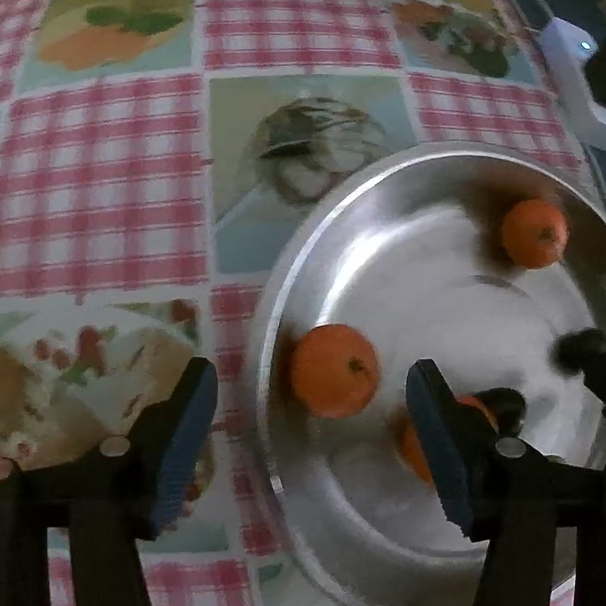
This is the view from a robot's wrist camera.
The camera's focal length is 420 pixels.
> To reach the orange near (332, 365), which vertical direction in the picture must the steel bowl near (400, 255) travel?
down
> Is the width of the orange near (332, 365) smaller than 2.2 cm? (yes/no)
no
